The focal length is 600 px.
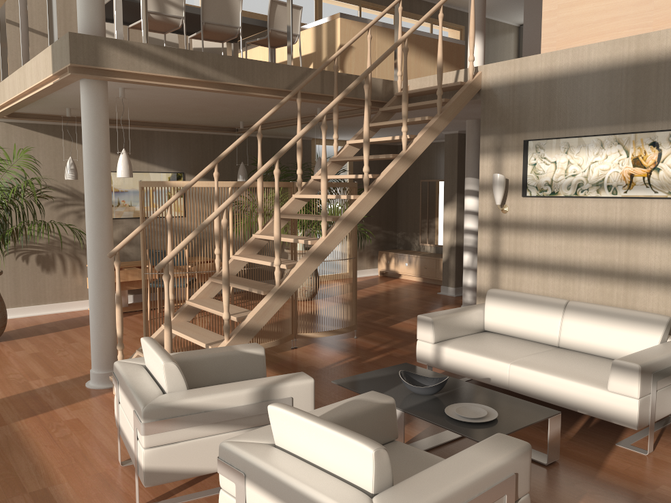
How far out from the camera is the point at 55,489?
319 centimetres

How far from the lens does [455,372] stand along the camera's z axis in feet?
14.9

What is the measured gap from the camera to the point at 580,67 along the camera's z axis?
4782 millimetres

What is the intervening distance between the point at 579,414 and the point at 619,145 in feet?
6.62

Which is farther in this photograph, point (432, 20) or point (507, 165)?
point (432, 20)

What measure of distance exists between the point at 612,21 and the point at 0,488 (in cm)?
524

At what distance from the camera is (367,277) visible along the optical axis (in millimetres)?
10748

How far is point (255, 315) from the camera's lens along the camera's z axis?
13.9ft

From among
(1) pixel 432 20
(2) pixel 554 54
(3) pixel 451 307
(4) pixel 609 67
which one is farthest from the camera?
(1) pixel 432 20

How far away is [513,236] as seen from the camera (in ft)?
17.7

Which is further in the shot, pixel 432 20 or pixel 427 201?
pixel 432 20

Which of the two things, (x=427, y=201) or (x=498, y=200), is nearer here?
(x=498, y=200)

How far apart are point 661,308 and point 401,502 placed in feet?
10.9

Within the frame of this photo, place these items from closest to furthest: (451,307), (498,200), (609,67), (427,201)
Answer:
(609,67)
(498,200)
(451,307)
(427,201)

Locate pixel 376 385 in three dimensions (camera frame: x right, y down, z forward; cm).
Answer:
(26, 87, 395)

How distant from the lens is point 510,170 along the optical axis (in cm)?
536

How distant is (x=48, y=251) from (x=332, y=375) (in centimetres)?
448

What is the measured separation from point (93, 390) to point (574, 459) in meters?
3.52

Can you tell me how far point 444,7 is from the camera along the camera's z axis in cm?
1163

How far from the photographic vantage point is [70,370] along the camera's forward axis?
5.28 meters

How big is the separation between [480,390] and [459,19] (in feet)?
32.3

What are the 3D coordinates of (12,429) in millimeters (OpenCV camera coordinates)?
(-2123, 1172, 3979)

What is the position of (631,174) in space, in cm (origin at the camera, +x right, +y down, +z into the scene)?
(221, -58, 451)
